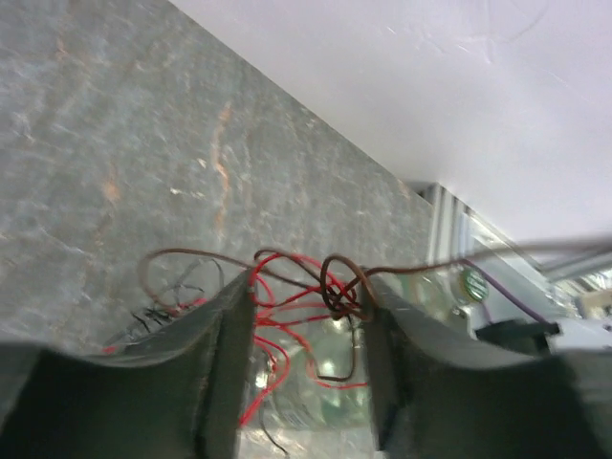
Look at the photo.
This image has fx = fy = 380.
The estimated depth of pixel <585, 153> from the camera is 0.52 m.
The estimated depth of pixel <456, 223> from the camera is 0.61 m.
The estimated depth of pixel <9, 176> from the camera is 0.29 m.
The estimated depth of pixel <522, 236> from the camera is 0.68 m.
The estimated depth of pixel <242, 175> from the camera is 0.41 m.
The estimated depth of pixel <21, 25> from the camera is 0.35 m.
